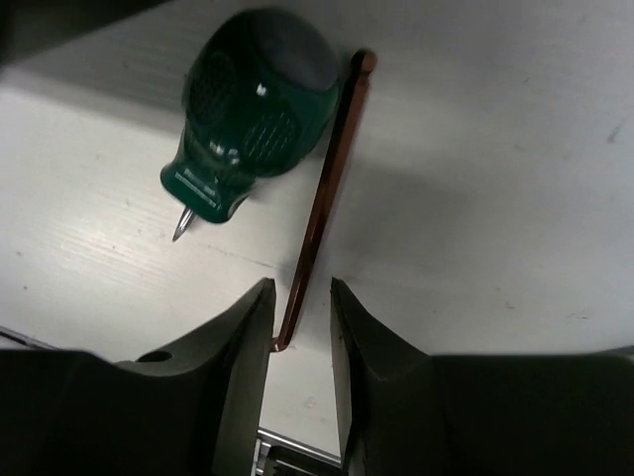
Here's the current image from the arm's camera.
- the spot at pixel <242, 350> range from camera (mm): 87
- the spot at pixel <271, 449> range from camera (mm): 275
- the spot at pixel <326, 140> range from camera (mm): 115
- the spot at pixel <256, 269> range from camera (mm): 161
